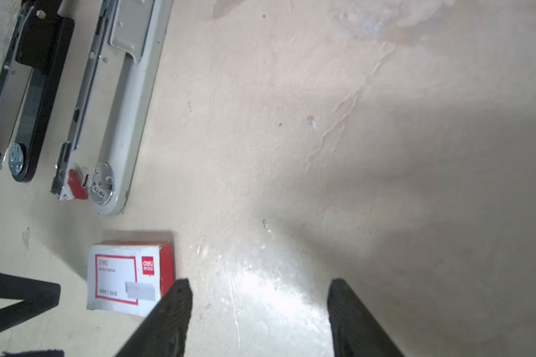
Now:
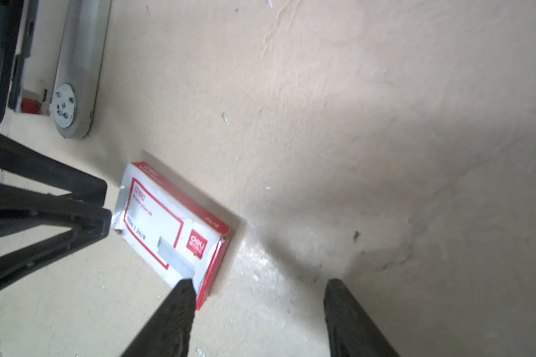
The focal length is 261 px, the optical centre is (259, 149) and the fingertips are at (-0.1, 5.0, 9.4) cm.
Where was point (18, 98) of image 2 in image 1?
[63, 186]
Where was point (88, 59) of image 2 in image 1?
[128, 144]
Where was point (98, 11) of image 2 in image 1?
[140, 100]
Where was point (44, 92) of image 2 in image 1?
[86, 176]
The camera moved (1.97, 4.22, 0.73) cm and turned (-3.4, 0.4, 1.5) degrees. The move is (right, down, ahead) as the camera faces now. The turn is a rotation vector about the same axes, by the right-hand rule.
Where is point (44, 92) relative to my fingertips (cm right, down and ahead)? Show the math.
In image 1: (86, 176)
Lens distortion: small
Corrected for the turn = (86, 176) rotated by (3.4, -0.4, -1.5) degrees = (85, 165)
Shift in y = 165 - 92 = 73 px
Pixels from centre = 165 - 149 = 16 px
Depth = (focal length * move down - pixels from centre * move ahead) / shift = (261 * 4.22 - 16 * 0.73) / 73 = (1101.42 - 11.68) / 73 = 1089.74 / 73 = 14.9 cm
Right of the camera ~ -12.3 cm
Down from the camera ~ -3.1 cm
Offset = (right, down, depth) - fingertips = (-12.3, -3.1, 14.9) - (-0.1, 5.0, 9.4) = (-12.2, -8.1, 5.5) cm
Between the fingers? no
